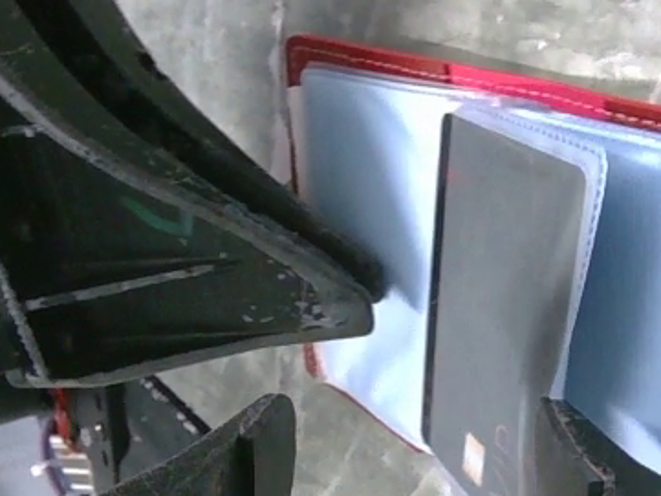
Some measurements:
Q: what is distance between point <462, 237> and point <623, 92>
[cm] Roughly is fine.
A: Roughly 5 centimetres in a straight line.
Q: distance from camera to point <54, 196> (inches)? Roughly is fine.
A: Approximately 7 inches.
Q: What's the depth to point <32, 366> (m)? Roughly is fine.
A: About 0.20 metres from the camera.
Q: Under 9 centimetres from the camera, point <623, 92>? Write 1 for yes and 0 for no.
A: 0
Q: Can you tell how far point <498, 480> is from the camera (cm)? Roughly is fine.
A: The camera is 17 centimetres from point <498, 480>.
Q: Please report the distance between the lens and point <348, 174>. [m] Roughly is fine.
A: Roughly 0.21 metres from the viewpoint.
